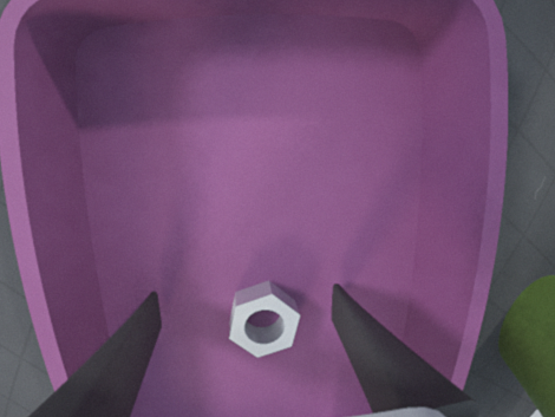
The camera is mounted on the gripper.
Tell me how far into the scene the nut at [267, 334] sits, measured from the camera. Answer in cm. 15.6
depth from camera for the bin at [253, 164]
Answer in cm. 14.6
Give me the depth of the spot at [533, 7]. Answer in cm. 14.6
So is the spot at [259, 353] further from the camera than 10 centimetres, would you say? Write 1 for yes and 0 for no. 1
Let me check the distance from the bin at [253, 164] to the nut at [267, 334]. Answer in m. 0.071
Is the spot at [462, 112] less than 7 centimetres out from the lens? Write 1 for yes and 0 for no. 0
